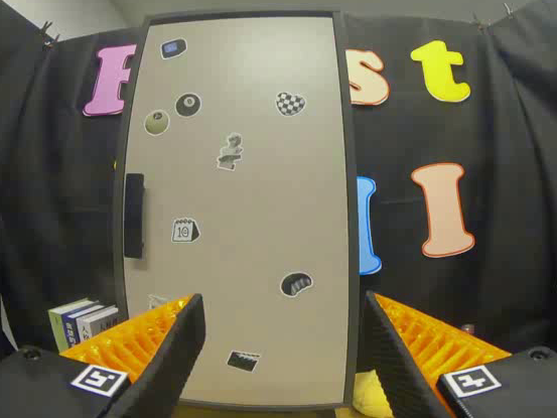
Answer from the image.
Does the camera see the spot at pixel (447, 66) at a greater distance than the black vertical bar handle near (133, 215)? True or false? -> true
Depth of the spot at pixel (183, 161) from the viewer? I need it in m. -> The depth is 0.497 meters.
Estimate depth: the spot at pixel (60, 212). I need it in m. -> Around 0.886 meters.
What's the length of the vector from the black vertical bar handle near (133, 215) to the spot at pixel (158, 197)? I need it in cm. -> ~5.1 centimeters
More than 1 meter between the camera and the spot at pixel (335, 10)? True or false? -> false
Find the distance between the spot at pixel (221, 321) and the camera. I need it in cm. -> 48.8 centimeters, roughly.
